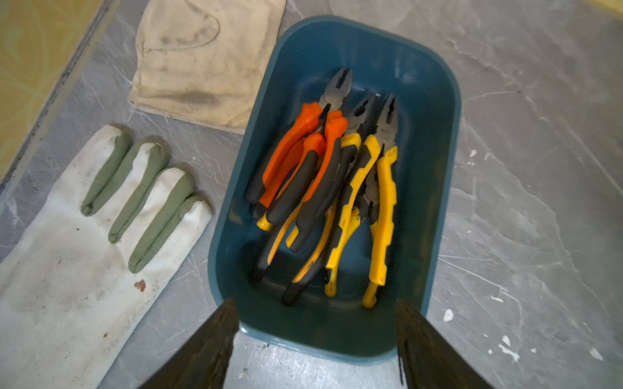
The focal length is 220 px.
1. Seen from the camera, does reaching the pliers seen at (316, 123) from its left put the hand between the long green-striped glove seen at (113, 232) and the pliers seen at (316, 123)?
yes
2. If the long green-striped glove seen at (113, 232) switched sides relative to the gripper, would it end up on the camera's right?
yes
